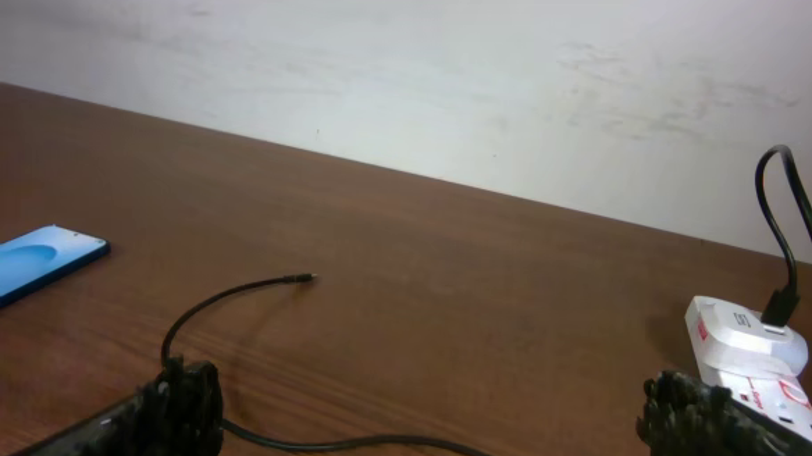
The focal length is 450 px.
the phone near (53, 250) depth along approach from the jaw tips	27 centimeters.
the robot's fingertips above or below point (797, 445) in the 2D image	Above.
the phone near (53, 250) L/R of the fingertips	Left.
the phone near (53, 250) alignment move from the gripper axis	34 centimeters to the left, 11 centimeters down.
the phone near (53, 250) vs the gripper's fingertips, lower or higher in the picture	Higher.
